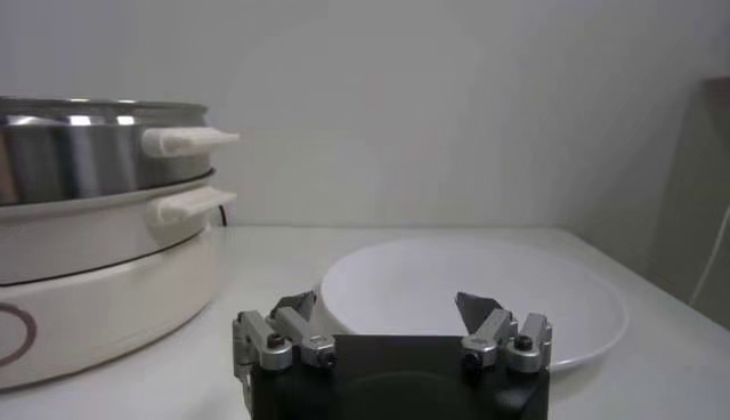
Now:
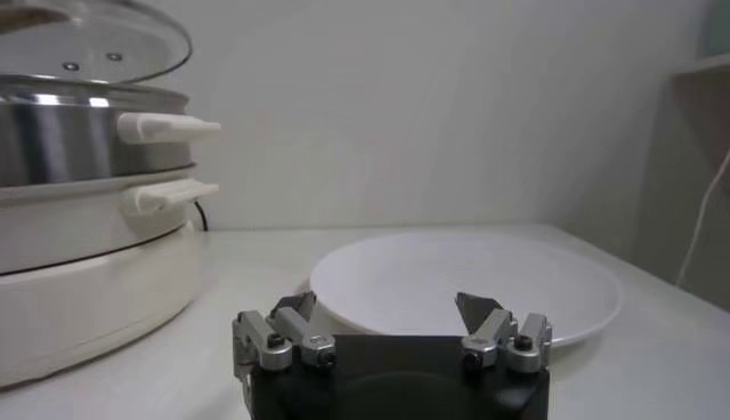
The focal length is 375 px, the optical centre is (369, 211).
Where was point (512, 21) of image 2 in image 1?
[534, 24]
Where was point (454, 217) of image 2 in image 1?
[468, 221]
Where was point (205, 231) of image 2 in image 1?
[224, 226]
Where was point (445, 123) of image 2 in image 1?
[461, 127]
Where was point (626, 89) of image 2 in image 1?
[651, 95]
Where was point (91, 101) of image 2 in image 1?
[119, 119]
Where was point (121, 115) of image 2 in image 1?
[145, 132]
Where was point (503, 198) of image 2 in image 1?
[518, 203]
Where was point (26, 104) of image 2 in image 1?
[61, 126]
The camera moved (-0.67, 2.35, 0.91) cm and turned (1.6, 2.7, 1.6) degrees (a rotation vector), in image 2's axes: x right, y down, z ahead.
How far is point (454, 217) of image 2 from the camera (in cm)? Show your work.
Same point in image 1: (468, 221)
Lens distortion: small
Without the rotation = (468, 221) rotated by (-1.6, -2.7, -1.6) degrees = (450, 229)
Disparity in y = 229 - 217 = 12 px
Pixels from centre = 229 - 211 = 18 px
Depth = (focal length * move down - pixels from centre * move ahead) / disparity = (375 * 2.35 - 18 * 0.91) / 12 = (881.25 - 16.38) / 12 = 864.87 / 12 = 72.1 cm
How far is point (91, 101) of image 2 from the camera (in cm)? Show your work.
Same point in image 1: (119, 119)
Lens distortion: small
Without the rotation = (119, 119) rotated by (-1.6, -2.7, -1.6) degrees = (92, 135)
Disparity in y = 135 - 101 = 34 px
Pixels from centre = 135 - 211 = -76 px
Depth = (focal length * move down - pixels from centre * move ahead) / disparity = (375 * 2.35 - (-76) * 0.91) / 34 = (881.25 - (-69.16)) / 34 = 950.41 / 34 = 28.0 cm
